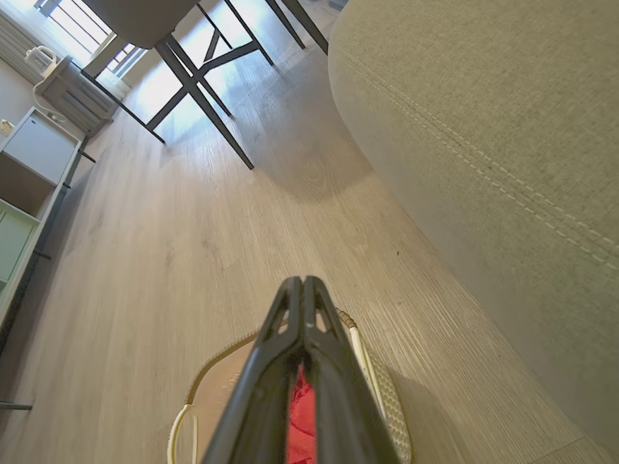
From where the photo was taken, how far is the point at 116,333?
1.036 m

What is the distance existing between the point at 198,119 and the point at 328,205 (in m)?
1.149

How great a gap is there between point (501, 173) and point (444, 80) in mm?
93

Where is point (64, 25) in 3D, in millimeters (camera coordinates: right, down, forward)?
(-2012, -1699, 2710)

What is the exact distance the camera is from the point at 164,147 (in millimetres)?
1698

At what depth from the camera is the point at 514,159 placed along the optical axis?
0.672 feet

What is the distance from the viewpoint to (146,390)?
811mm

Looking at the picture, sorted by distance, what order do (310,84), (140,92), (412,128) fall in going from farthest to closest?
(140,92)
(310,84)
(412,128)

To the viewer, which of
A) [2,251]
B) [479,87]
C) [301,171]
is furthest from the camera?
[2,251]

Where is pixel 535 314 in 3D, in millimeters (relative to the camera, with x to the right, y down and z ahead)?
(140, 51, 217)

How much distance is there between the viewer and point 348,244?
2.226 feet

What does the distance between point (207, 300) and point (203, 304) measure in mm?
14

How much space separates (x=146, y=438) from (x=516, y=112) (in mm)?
864

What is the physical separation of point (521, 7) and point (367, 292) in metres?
0.452

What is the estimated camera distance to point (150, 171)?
164.0 cm

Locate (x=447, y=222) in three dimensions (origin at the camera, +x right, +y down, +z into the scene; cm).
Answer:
(11.1, -0.8, 28.2)

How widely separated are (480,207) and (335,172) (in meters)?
0.603

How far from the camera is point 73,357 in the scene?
112.6 cm

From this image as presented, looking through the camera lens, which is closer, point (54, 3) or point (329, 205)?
point (329, 205)

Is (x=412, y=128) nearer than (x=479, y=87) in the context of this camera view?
No

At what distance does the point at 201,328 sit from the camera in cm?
81.1

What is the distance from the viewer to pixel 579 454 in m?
0.349

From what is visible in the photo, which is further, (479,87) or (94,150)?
(94,150)
